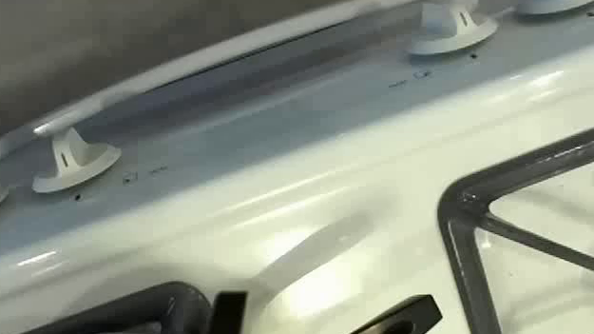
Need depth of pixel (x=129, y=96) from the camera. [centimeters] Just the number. 51.1
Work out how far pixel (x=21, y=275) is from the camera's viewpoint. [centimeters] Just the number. 37.9
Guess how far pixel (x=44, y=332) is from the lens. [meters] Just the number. 0.385
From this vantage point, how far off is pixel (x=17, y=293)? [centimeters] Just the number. 38.1
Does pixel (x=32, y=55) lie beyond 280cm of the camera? no
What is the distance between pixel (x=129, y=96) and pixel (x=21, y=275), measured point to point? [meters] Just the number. 0.174
